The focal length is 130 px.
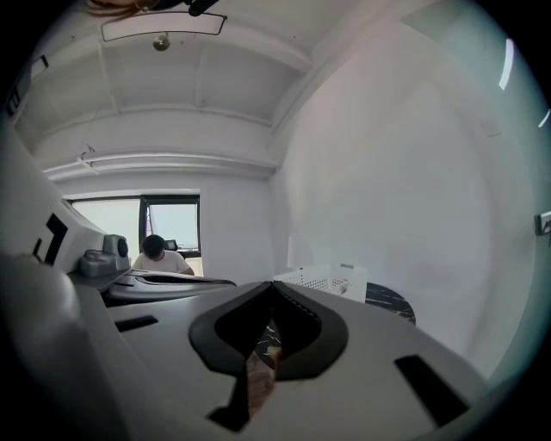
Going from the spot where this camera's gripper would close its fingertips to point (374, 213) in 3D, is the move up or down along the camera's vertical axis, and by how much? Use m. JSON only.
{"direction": "up", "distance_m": 0.089}

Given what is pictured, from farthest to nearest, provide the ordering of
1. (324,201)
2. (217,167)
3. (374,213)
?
(217,167) > (324,201) > (374,213)

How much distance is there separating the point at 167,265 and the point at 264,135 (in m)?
2.459

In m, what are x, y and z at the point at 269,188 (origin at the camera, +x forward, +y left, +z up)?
(2.041, 0.095, 0.489)

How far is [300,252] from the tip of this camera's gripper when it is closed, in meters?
0.634

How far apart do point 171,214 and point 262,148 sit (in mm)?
1821

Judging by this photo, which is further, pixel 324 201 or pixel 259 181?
pixel 259 181

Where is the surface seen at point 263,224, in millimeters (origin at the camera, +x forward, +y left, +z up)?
(2005, 185, -86)

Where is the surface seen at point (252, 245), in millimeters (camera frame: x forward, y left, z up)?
(1888, 343, -402)

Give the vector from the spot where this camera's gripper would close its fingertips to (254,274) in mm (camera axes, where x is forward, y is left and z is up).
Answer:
(1736, 313, -776)

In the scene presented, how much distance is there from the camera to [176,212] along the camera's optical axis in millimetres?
1730

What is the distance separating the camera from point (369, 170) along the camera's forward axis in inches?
28.39

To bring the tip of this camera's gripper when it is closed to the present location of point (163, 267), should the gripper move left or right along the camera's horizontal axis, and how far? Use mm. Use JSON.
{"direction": "left", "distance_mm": 1201}

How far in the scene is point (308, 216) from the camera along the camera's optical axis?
1281mm

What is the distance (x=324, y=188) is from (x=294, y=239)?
2.027 ft

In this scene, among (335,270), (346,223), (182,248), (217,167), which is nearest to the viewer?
(335,270)

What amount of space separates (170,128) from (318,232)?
252.0cm

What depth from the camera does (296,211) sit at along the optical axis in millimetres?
1459

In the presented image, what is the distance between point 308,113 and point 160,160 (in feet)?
5.834

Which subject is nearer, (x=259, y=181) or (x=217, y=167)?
(x=217, y=167)

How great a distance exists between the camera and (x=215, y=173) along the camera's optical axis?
1.761 meters

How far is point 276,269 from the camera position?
1904 millimetres

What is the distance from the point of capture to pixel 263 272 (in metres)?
1.900

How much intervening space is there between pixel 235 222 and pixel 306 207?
1042mm

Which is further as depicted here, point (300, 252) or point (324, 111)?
point (324, 111)

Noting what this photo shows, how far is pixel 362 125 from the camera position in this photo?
702 mm

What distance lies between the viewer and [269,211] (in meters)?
2.069
